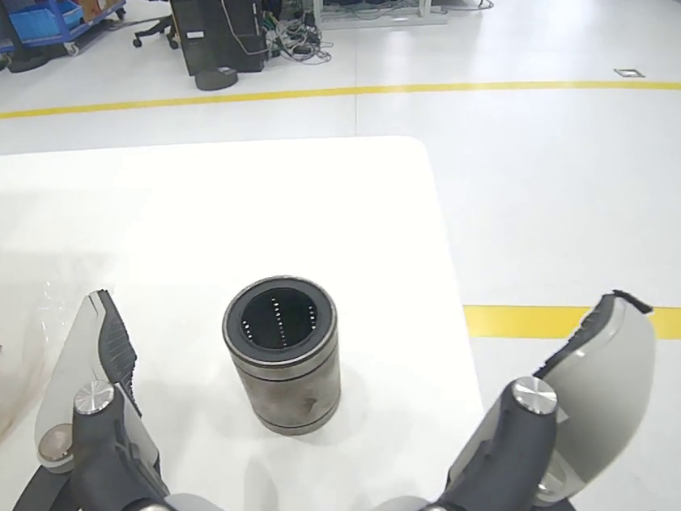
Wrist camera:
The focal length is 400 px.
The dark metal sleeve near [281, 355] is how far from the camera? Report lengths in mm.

Approximately 165 millimetres.

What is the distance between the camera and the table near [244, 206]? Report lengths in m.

Approximately 0.359 metres.

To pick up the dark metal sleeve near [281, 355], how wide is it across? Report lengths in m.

Approximately 0.046 metres.

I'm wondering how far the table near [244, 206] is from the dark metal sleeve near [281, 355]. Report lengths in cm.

Approximately 21.3 centimetres.

